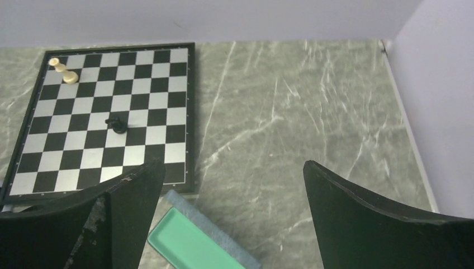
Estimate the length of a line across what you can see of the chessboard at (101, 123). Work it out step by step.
Actual span ~ 31.6 cm
Edges: (21, 128), (194, 118)
Span in the image = sqrt((194 - 21)**2 + (128 - 118)**2) = 173 px
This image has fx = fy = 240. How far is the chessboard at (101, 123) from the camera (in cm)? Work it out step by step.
Depth = focal length * actual span / span in the image = 240 * 31.6 / 173 = 43.8 cm
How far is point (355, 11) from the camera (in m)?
0.487
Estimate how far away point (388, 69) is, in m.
0.522
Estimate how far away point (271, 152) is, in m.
0.444
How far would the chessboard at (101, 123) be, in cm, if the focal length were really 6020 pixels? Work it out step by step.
Depth = focal length * actual span / span in the image = 6020 * 31.6 / 173 = 1099.6 cm
